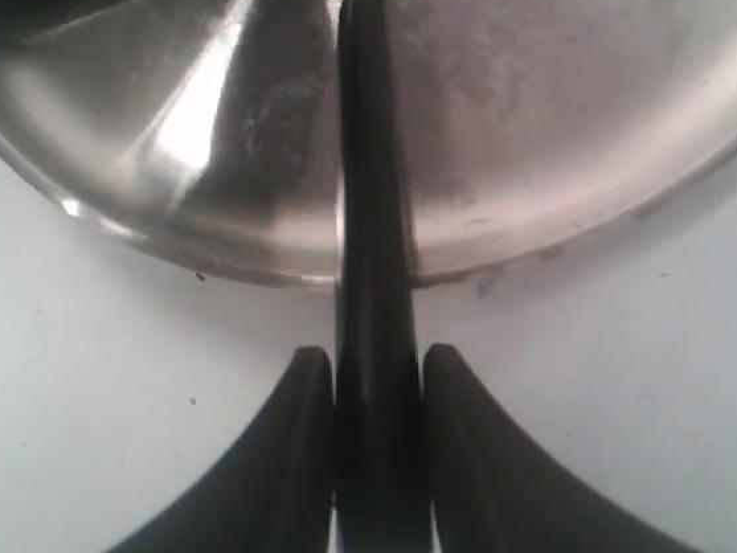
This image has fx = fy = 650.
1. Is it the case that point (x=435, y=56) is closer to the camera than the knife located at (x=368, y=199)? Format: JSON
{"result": false}
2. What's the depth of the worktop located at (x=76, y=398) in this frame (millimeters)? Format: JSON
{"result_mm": 169}
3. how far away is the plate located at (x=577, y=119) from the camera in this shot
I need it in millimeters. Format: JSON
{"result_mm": 158}
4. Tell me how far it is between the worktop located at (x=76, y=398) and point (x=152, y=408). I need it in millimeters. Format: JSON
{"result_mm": 20}
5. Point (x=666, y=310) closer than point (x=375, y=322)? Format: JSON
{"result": false}
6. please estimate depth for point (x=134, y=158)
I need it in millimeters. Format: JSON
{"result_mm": 160}
